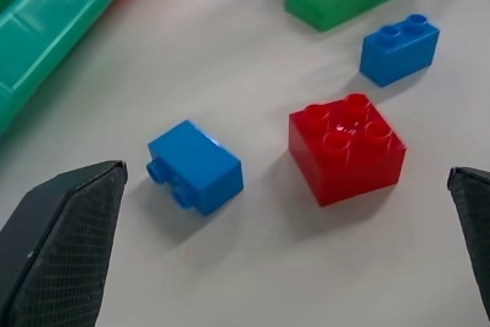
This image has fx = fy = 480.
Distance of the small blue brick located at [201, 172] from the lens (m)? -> approx. 0.172 m
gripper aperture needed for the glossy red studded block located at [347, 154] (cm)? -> approx. 3.7 cm
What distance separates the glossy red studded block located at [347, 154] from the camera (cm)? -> approx. 16.5 cm
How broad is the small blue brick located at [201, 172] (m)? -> approx. 0.024 m
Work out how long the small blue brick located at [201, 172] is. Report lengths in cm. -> approx. 3.6 cm
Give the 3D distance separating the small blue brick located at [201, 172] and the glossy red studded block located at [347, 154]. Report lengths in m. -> approx. 0.052 m
